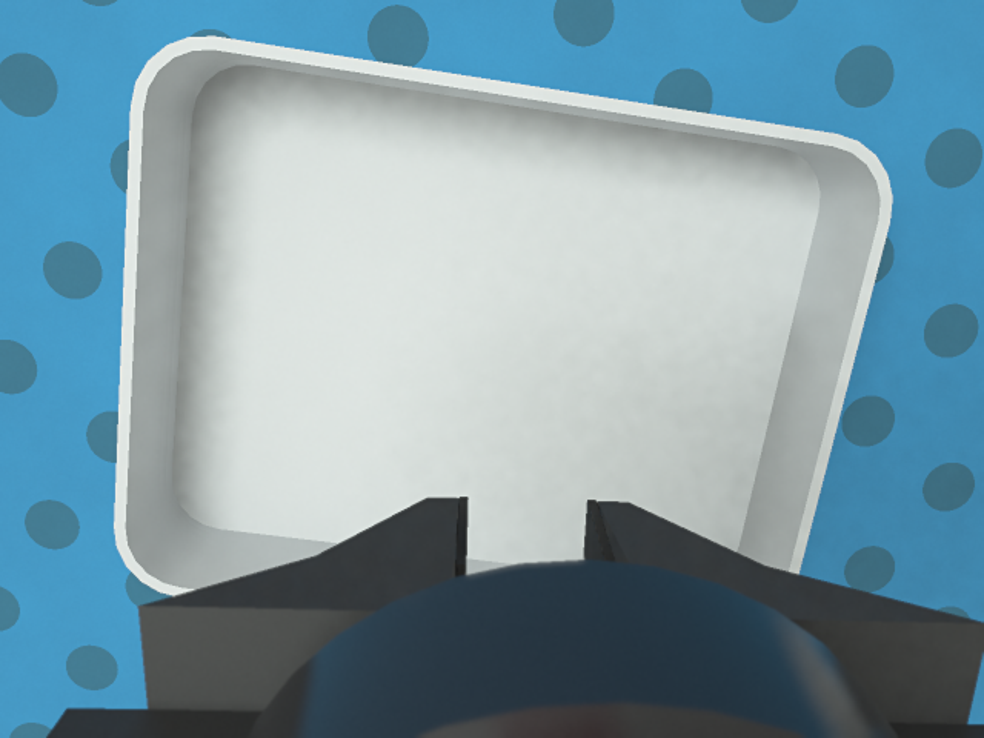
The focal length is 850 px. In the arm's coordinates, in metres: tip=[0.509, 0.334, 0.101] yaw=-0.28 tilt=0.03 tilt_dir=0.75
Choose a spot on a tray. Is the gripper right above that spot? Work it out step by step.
Tray: at (471, 312)
Where the gripper would land: (494, 327)
Error right in the image ≈ -0.009 m
Error up in the image ≈ 0.005 m
Image right, in the arm's axes = (cos(yaw), sin(yaw)) = (cos(-0.28), sin(-0.28)) = (0.961, -0.276)
Image up, in the arm's axes = (-sin(yaw), cos(yaw)) = (0.276, 0.961)
Move = error right × image right + error up × image up = -0.009 × (0.961, -0.276) + 0.005 × (0.276, 0.961) = (-0.007, 0.007) m
Goal = tip + move = (0.509, 0.334) + (-0.007, 0.007) = (0.502, 0.341) m
Distance to move = √((-0.007)² + 0.007²) = 0.010 m
Lined up (within 0.02 m)? 0.010 < 0.02, so yes
